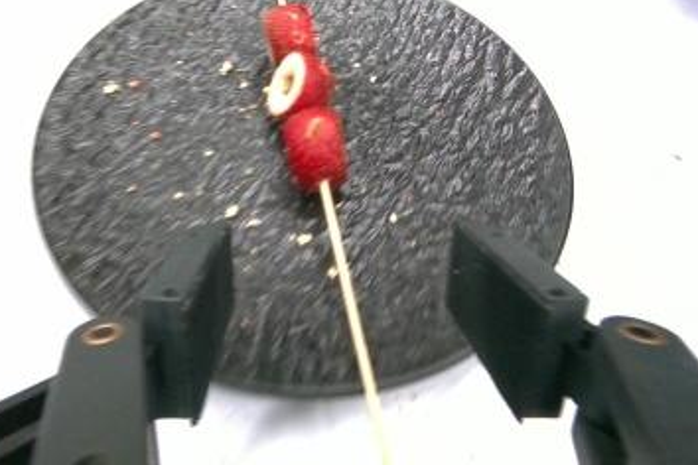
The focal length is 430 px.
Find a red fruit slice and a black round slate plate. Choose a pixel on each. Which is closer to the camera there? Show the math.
Red fruit slice: at (314, 134), depth ~ 15.5 cm
Black round slate plate: at (460, 150), depth ~ 17.8 cm
Compare the depths: 15.5 < 17.8
Closer to the camera: red fruit slice
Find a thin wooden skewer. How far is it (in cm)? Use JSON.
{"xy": [361, 347], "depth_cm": 12.9}
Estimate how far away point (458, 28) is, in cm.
20.3
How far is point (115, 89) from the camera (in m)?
0.180
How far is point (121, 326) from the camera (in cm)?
6.9
